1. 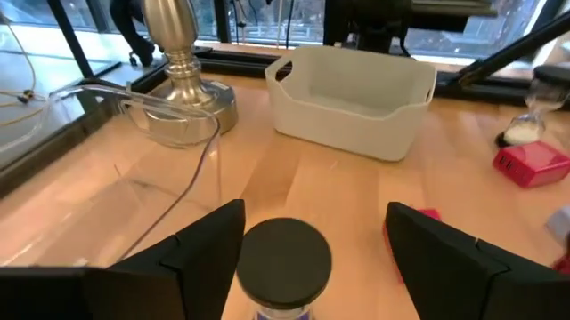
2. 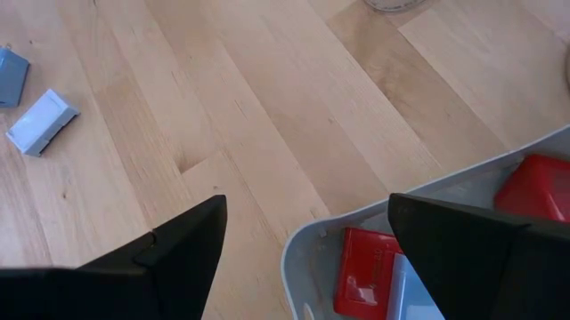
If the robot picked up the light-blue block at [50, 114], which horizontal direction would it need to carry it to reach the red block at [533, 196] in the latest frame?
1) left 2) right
2
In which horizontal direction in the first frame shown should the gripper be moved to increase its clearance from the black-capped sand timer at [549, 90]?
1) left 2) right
1
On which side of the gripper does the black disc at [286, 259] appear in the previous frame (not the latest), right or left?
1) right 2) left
2
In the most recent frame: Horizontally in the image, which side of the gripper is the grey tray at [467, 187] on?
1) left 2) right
2
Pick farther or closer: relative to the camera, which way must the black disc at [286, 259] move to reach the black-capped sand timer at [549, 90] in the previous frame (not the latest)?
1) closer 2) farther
2
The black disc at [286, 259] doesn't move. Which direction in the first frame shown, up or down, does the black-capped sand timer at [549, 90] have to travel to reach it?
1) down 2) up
1
